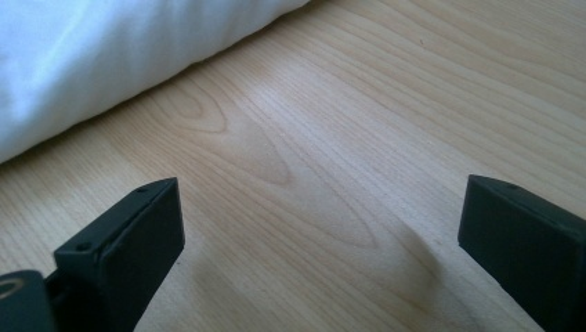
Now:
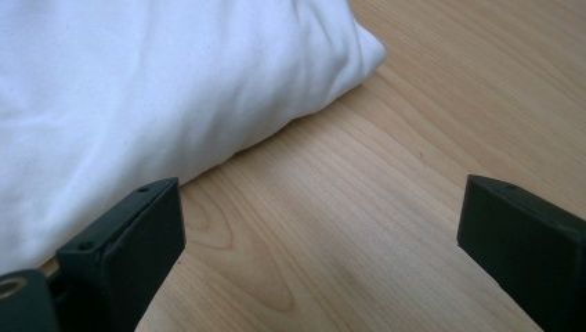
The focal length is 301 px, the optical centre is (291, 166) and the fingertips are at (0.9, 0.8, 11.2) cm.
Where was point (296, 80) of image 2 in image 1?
out of view
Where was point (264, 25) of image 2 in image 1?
out of view
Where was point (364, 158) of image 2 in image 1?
[359, 48]
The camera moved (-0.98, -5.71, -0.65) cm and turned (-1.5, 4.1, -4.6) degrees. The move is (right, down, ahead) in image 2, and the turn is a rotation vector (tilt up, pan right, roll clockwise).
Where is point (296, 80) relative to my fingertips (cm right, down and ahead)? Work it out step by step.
Same point in image 1: out of view, so can't triangulate
Depth ≈ 13.1 cm
Right of the camera = (x - centre x) × depth / focal length = (296 - 291) × 13.1 / 301 = 0.2 cm
Down from the camera = (y - centre y) × depth / focal length = (80 - 166) × 13.1 / 301 = -3.7 cm
Offset = (right, down, depth) - fingertips = (0.2, -3.7, 13.1) - (0.9, 0.8, 11.2) = (-0.7, -4.5, 1.9) cm
Would closing now pinch that exact spot? no
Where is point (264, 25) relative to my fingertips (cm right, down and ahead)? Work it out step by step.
Same point in image 1: out of view, so can't triangulate
Depth ≈ 12.5 cm
Right of the camera = (x - centre x) × depth / focal length = (264 - 291) × 12.5 / 301 = -1.1 cm
Down from the camera = (y - centre y) × depth / focal length = (25 - 166) × 12.5 / 301 = -5.9 cm
Offset = (right, down, depth) - fingertips = (-1.1, -5.9, 12.5) - (0.9, 0.8, 11.2) = (-2.0, -6.7, 1.3) cm
Would closing now pinch that exact spot? no
